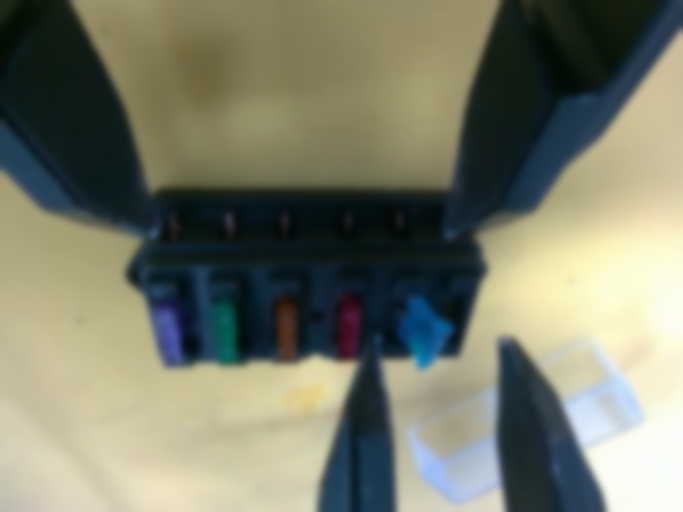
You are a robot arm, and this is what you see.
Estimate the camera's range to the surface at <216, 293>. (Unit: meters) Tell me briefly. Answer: The camera is separated from the surface at <216, 293> by 0.113 meters.
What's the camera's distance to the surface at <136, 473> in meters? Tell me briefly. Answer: The surface at <136, 473> has a depth from the camera of 0.206 meters.
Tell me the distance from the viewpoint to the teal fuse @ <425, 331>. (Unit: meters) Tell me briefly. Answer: Measured from the camera, the teal fuse @ <425, 331> is 0.113 meters away.
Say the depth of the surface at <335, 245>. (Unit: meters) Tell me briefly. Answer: The distance from the camera to the surface at <335, 245> is 0.118 meters.
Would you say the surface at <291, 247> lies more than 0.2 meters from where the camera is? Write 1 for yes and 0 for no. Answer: 0
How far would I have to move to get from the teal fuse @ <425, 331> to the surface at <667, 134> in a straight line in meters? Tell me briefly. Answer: The estimated distance from the surface at <667, 134> to the teal fuse @ <425, 331> is 0.100 meters.
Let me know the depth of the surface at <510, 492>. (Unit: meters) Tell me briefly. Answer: The distance from the camera to the surface at <510, 492> is 0.109 meters.
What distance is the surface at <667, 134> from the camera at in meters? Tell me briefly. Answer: The z-distance from the camera to the surface at <667, 134> is 0.130 meters.
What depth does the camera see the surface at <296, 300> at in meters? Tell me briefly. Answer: Relative to the camera, the surface at <296, 300> sits at a depth of 0.118 meters.
